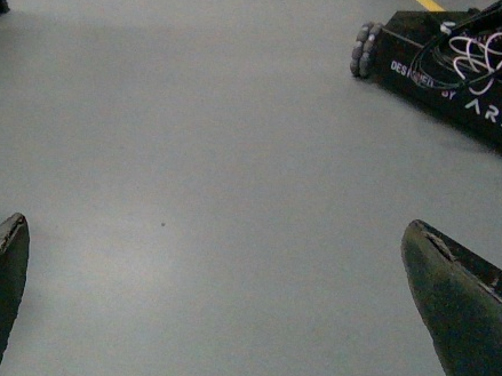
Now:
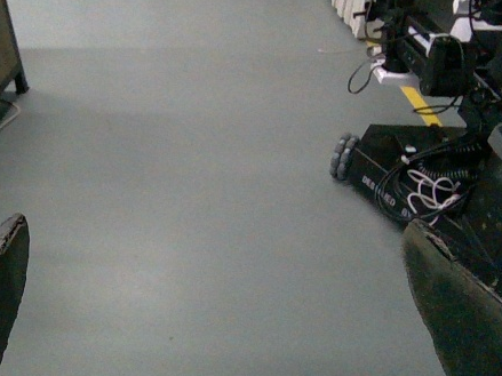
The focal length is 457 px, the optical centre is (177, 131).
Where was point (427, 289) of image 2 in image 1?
on the gripper
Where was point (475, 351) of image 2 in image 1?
on the gripper
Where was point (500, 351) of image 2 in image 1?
on the gripper
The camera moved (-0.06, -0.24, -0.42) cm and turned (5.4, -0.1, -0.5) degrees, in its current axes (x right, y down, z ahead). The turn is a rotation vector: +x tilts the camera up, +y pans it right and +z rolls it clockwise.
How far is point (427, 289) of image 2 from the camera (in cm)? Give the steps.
Same point in image 1: it moves with the camera, so can't triangulate
Depth by eye ≈ 9.0 cm
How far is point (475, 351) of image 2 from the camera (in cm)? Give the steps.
Same point in image 1: it moves with the camera, so can't triangulate
Depth by eye ≈ 7.8 cm
